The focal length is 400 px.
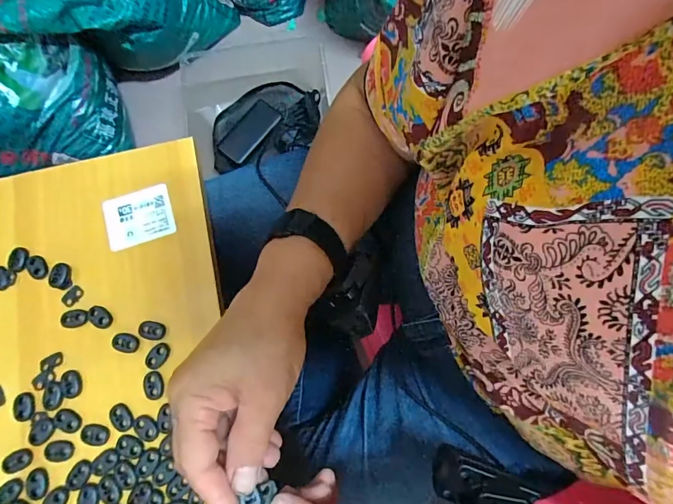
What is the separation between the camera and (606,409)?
0.643ft

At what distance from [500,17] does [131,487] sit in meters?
0.381

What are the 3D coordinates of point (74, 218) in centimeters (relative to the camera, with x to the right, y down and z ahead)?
(-23.7, -3.1, 36.1)

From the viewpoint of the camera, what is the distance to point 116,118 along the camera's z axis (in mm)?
846

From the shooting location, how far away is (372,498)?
34.8 cm

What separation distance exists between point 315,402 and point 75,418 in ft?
0.793

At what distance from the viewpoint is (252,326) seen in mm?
230

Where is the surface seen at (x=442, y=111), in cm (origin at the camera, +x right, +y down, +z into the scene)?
(5.8, -7.8, 22.0)

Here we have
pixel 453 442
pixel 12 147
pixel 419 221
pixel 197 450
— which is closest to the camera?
pixel 197 450

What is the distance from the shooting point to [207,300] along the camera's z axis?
1.107ft

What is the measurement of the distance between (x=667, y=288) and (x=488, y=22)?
0.443 feet

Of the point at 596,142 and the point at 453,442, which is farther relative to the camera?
the point at 453,442

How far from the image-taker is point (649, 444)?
0.185m

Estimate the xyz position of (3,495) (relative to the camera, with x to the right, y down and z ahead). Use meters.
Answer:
(-0.253, 0.185, 0.303)

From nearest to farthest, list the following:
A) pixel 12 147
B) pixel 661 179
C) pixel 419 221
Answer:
pixel 661 179 → pixel 419 221 → pixel 12 147

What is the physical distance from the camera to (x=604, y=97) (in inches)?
5.92

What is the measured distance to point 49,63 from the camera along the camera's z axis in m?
0.754

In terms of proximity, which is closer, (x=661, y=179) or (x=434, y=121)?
(x=661, y=179)

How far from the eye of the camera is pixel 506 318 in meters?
0.227

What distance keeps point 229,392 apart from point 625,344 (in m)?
0.195

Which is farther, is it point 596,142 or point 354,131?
point 354,131

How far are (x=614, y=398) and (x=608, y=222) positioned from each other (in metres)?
0.089

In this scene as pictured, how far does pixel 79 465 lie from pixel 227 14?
1.001 metres
